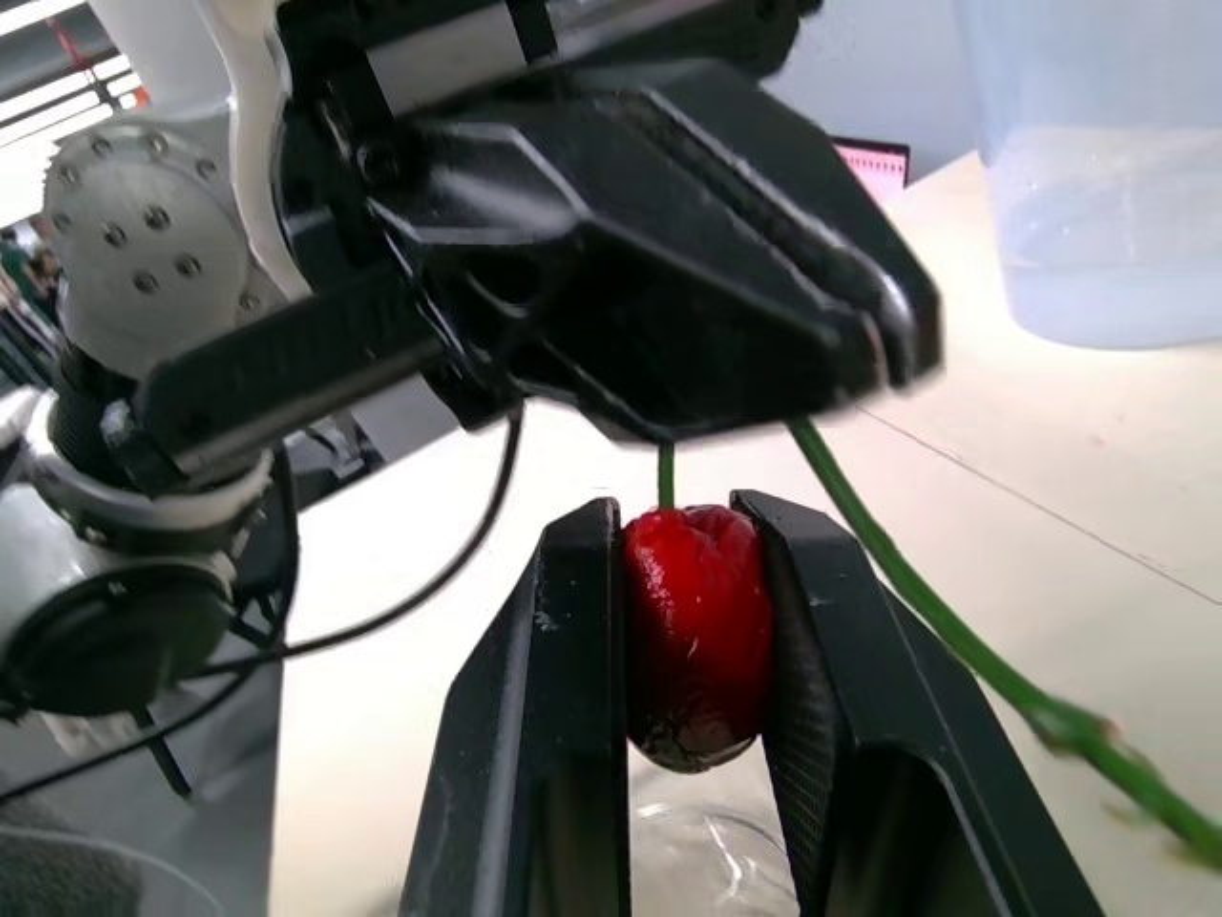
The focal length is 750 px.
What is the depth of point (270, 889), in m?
0.34
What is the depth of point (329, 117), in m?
0.10
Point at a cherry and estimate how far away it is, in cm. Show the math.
Location: (699, 640)
Opposite edges: (696, 507), (704, 769)
Size in the image = sqrt((704 - 696)^2 + (769 - 507)^2) = 262 px
Real size ≈ 2.7 cm
Distance from the camera = focal length * real size / size in the image = 750 * 2.7 / 262 = 7.7 cm
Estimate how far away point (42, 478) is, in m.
0.21
